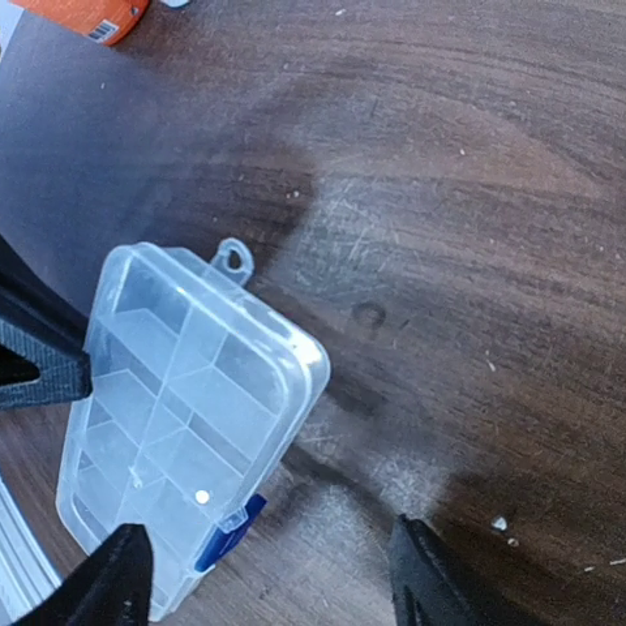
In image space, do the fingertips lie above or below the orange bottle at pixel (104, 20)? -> below
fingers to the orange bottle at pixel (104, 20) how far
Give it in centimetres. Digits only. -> 26.4
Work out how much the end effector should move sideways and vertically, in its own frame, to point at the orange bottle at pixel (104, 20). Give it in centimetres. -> left 9.3 and up 15.7
